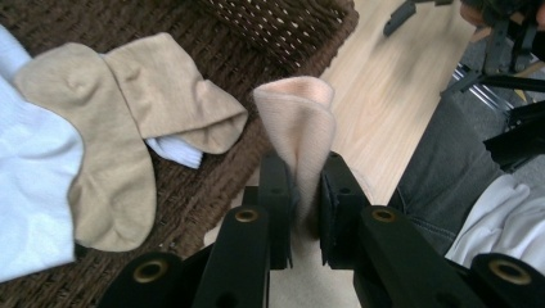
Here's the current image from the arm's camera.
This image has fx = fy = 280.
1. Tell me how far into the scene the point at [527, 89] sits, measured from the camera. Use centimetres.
109.6
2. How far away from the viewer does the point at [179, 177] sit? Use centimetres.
24.6
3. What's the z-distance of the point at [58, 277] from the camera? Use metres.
0.209
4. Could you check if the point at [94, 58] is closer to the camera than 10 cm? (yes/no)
No
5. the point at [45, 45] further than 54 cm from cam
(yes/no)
No
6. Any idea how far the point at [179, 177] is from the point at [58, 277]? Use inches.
4.5
